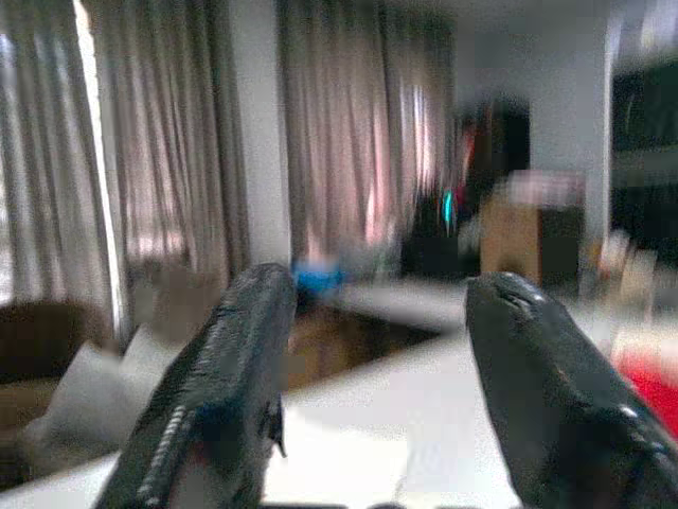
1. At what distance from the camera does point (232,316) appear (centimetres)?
Maybe 7.4 cm.
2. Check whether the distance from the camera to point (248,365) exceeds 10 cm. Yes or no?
No
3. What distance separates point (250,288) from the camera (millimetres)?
Roughly 83 mm from the viewpoint.
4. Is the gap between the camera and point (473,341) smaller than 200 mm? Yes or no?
Yes
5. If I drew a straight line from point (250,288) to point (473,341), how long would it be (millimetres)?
They're about 51 mm apart.
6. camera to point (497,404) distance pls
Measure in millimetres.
It's 82 mm away.
